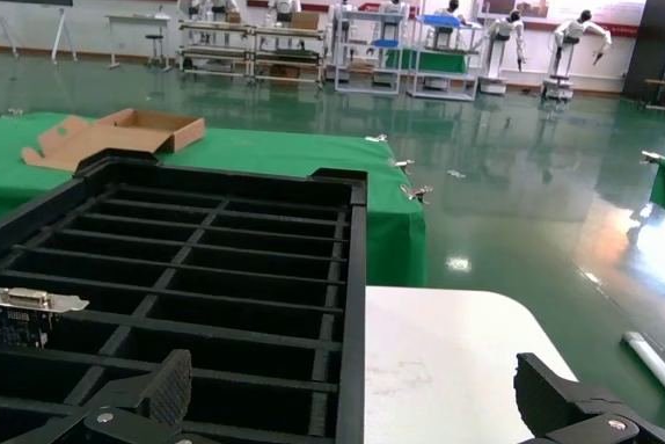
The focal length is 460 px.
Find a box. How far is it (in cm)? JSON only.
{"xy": [74, 139], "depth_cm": 111.7}
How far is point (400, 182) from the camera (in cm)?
109.9
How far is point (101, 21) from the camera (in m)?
6.329
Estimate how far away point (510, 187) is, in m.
3.344
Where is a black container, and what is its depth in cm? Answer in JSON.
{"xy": [236, 269], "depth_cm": 42.3}
